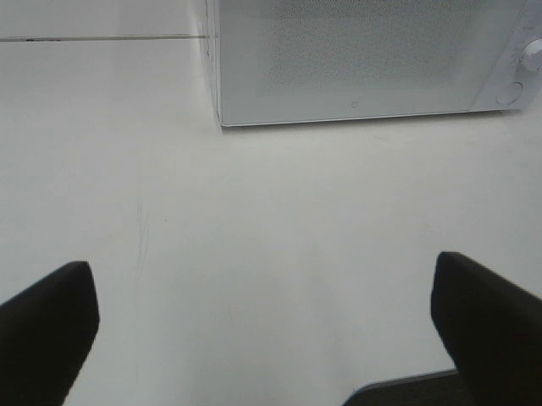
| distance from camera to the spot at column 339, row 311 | 0.39 meters |
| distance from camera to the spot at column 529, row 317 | 0.08 meters |
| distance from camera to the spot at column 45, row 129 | 0.53 meters |
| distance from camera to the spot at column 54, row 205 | 0.45 meters |
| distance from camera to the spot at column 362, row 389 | 0.35 meters |
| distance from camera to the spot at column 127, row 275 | 0.40 meters |
